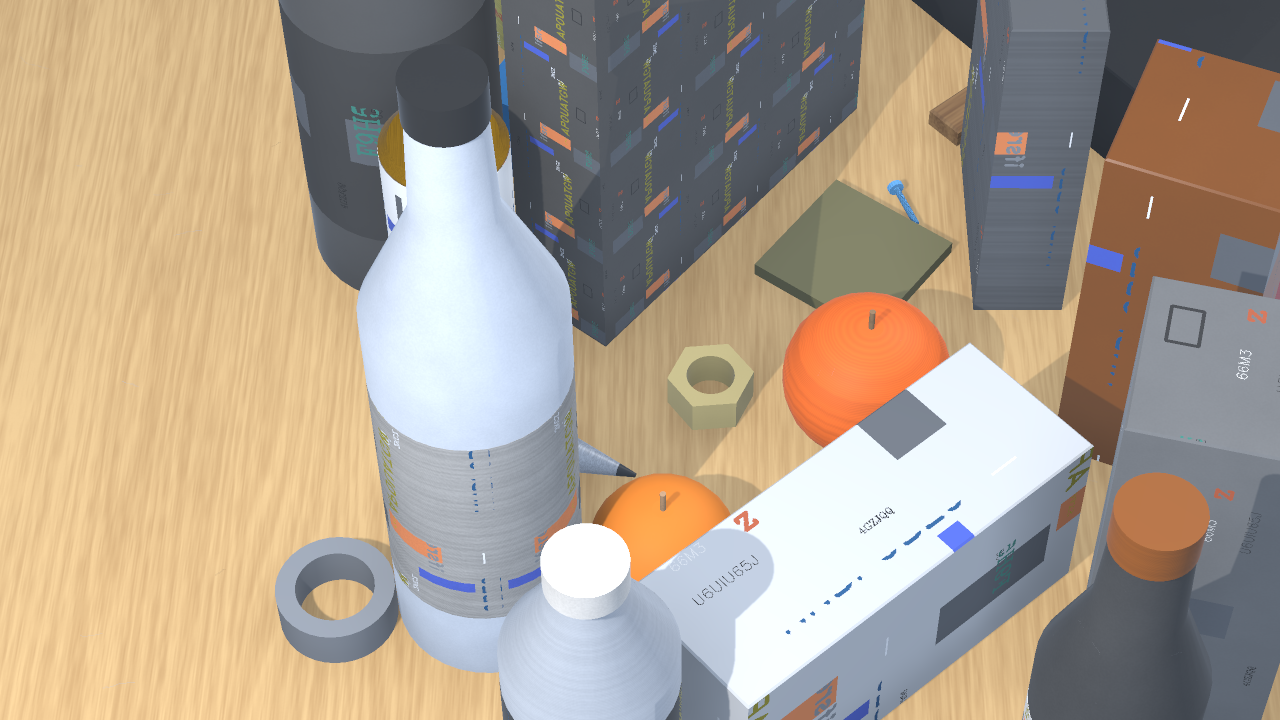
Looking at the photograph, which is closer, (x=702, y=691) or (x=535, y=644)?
(x=535, y=644)

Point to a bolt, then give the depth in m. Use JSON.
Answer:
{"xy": [897, 191], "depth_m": 1.242}

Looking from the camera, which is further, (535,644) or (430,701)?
(430,701)

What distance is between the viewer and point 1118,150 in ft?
3.342

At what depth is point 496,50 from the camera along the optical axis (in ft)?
3.756

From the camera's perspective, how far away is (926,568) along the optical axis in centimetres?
101.5

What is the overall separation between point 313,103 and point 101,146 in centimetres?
18.2

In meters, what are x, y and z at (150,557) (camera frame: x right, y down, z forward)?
(-0.202, 0.081, 1.129)

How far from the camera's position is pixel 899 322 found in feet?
3.674

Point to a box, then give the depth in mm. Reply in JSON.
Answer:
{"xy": [1174, 217], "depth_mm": 1024}

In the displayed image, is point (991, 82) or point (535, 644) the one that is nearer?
point (535, 644)

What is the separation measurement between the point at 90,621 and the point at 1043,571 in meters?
0.385

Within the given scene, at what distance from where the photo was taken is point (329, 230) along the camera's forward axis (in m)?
1.197

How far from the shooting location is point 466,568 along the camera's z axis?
3.393ft

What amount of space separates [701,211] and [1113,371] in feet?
0.664

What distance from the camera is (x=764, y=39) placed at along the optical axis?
1163 mm

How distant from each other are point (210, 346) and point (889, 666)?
0.343m

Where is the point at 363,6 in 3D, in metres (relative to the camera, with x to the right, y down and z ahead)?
(-0.108, -0.138, 1.069)

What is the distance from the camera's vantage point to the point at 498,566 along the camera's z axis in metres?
1.034
